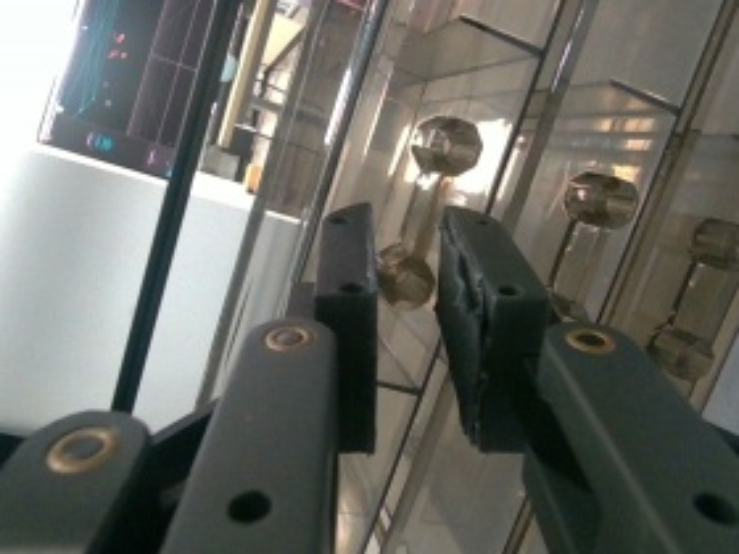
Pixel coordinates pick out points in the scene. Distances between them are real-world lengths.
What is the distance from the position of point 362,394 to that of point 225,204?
55.15 inches

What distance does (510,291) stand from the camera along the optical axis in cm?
8.2

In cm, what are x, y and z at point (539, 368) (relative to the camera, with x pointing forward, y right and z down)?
(7.7, 2.3, 1.2)

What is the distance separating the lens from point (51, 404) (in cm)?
121.3

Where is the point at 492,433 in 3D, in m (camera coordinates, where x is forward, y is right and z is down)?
(0.086, 0.018, 0.024)

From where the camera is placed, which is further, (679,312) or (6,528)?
(679,312)

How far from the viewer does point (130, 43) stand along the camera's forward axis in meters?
1.237

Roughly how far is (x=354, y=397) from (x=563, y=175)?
53 mm

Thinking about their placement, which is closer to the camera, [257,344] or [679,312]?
[257,344]

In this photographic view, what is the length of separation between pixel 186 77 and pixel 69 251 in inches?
18.23

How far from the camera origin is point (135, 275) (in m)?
1.257

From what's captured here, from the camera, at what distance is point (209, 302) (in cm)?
143.1

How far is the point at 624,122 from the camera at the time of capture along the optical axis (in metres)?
0.100

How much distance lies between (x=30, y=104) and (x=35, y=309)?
42.8 cm

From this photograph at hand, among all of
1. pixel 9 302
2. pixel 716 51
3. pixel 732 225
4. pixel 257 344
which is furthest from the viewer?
pixel 9 302

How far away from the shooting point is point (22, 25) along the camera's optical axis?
1156 mm

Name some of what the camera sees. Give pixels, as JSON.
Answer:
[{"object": "small round drawer knob", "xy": [405, 275]}]

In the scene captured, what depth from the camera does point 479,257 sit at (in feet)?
0.292
